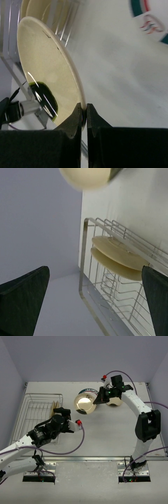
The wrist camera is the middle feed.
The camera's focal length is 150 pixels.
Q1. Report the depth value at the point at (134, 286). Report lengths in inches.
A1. 17.7 in.

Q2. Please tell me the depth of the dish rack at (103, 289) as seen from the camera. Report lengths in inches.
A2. 24.1 in.

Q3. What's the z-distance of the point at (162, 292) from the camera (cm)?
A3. 9.4 cm.

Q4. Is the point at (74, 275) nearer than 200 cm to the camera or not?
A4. Yes.

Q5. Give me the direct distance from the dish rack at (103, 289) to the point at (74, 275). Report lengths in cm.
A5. 23.7 cm.

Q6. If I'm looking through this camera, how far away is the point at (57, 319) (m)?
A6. 0.591 m.

